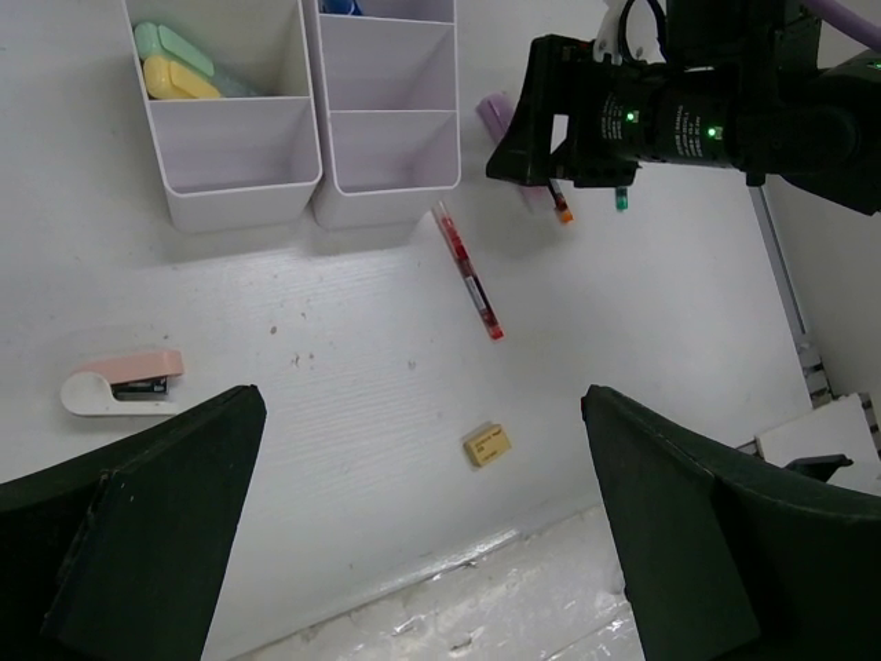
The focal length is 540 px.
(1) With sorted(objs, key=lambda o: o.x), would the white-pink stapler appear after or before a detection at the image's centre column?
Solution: Before
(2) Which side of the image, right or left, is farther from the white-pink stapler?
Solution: Right
